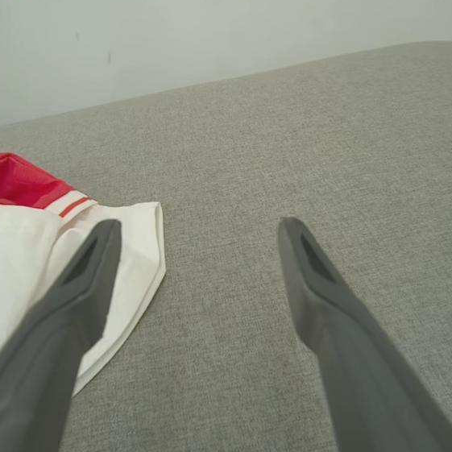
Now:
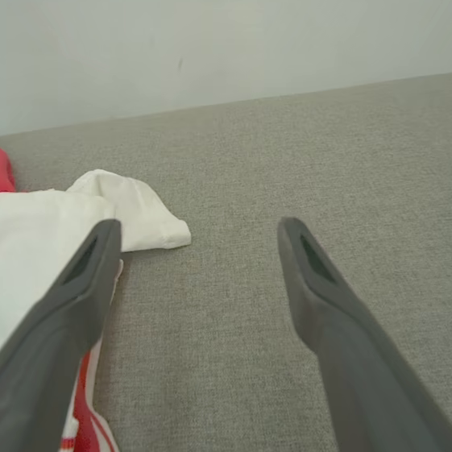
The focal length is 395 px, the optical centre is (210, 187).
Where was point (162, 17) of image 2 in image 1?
[83, 8]
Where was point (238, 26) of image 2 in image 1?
[162, 13]
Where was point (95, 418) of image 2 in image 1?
hidden
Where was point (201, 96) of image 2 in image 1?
[132, 87]
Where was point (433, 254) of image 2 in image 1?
[347, 224]
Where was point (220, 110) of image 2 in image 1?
[146, 100]
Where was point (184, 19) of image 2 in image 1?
[107, 9]
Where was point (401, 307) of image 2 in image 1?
hidden
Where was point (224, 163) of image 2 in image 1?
[148, 154]
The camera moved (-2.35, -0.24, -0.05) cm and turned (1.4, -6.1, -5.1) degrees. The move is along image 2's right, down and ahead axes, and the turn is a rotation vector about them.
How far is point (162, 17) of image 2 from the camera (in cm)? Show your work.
Match in image 1: (83, 8)
Lens distortion: small
Corrected for the turn = (83, 8) rotated by (-1.4, 6.1, 5.1) degrees = (144, 16)
Shift in x = 144 - 162 = -18 px
Pixels from centre = 144 - 210 = -66 px
Depth = (focal length * move right - pixels from centre * move ahead) / shift = (395 * (-2.35) - (-66) * (-0.05)) / (-18) = (-928.25 - 3.3) / (-18) = -931.55 / (-18) = 51.8 cm
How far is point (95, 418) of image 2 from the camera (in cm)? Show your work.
Match in image 1: hidden, so can't triangulate
Depth by eye: about 16.0 cm
